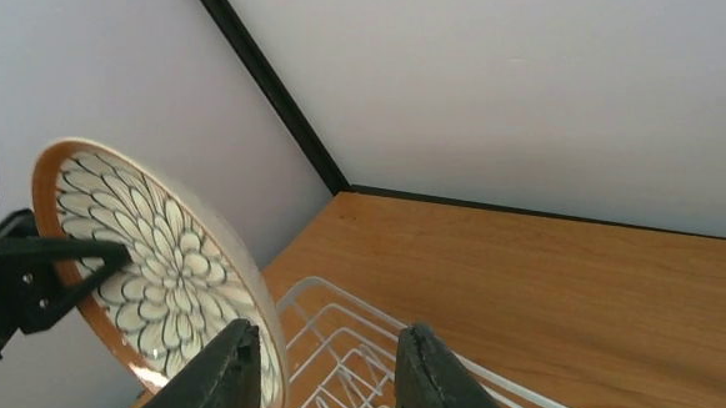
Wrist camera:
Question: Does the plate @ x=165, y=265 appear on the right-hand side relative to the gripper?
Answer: No

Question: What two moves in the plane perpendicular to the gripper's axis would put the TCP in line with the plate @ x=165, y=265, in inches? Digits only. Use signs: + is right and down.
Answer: (-4.2, 4.8)

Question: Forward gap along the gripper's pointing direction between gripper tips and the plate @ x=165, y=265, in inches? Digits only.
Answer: 7.0

